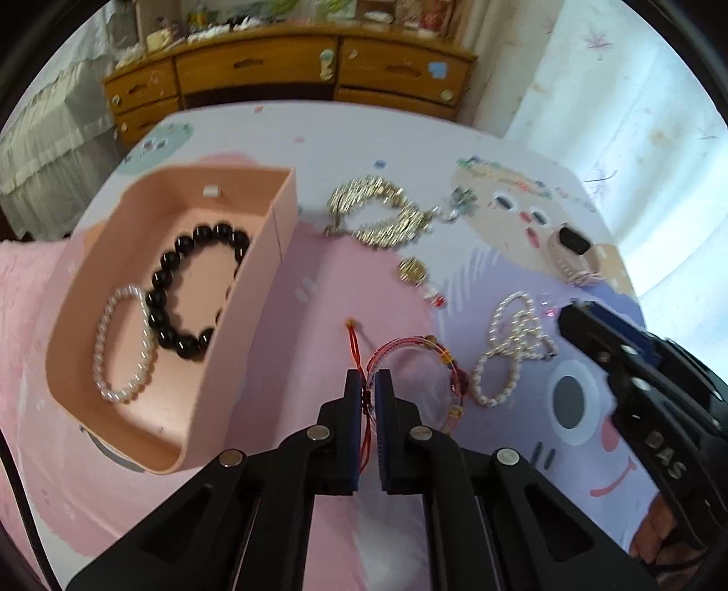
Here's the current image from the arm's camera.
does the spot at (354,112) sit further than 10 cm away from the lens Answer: Yes
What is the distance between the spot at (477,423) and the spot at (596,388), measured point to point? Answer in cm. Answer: 13
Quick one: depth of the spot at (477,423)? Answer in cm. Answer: 15
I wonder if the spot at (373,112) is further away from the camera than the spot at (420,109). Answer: No
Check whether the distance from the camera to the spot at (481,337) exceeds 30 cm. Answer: No
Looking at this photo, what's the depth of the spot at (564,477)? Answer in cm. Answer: 13
